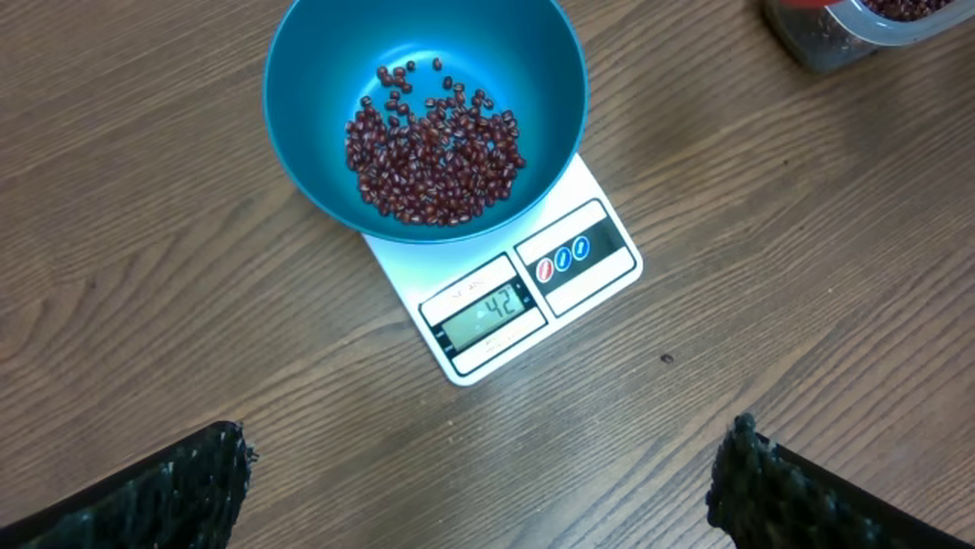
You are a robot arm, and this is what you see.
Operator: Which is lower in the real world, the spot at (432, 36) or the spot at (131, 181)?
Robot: The spot at (131, 181)
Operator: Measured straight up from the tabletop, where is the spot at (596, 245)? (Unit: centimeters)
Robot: 1.9 centimetres
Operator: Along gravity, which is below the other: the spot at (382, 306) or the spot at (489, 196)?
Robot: The spot at (382, 306)
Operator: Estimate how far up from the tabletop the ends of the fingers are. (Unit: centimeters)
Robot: 24.1 centimetres
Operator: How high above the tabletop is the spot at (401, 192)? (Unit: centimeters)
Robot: 4.5 centimetres
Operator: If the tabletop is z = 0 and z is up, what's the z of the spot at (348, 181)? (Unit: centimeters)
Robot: 4.6 centimetres
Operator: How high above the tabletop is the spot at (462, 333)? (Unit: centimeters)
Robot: 1.8 centimetres
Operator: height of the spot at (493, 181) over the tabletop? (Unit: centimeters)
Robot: 4.5 centimetres
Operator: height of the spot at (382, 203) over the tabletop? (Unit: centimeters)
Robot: 4.6 centimetres
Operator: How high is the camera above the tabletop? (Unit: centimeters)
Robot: 34.0 centimetres
